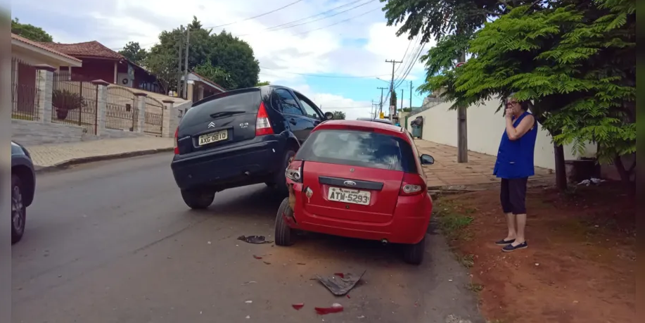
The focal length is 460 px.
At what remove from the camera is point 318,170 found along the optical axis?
4.68m

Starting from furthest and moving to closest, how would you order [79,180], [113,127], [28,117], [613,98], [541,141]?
[113,127], [28,117], [541,141], [79,180], [613,98]

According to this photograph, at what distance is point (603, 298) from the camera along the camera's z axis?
3713mm

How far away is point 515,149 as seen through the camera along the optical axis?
194 inches

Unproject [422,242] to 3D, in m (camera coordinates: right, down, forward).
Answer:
(1.02, 0.83, 4.70)

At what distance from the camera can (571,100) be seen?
471 cm

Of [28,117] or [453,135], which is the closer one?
[28,117]

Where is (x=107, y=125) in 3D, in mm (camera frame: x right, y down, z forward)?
(-8605, -1438, 18479)

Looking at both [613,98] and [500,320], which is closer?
[500,320]

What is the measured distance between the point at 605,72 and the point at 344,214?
9.57 ft

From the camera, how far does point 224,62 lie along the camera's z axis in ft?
153

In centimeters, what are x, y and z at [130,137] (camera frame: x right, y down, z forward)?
(-818, -102, 1963)

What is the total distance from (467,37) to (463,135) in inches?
200

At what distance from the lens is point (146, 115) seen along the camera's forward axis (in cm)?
2259

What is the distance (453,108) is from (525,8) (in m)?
1.80

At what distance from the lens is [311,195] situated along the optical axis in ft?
15.2

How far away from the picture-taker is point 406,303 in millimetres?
3860

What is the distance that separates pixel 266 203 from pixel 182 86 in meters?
36.0

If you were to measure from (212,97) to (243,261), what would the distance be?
290cm

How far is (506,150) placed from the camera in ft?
16.4

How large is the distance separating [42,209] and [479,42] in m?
6.22

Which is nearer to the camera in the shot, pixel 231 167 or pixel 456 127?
pixel 231 167

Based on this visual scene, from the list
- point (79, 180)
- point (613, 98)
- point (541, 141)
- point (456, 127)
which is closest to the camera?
point (613, 98)
